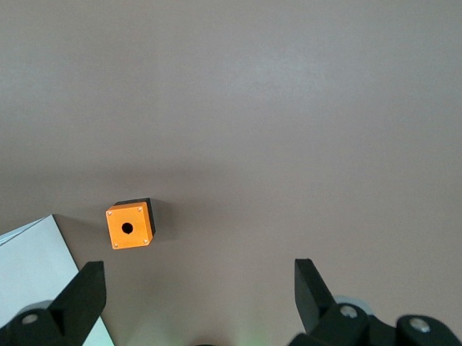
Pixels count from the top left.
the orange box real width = 0.082 metres
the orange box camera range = 0.604 metres
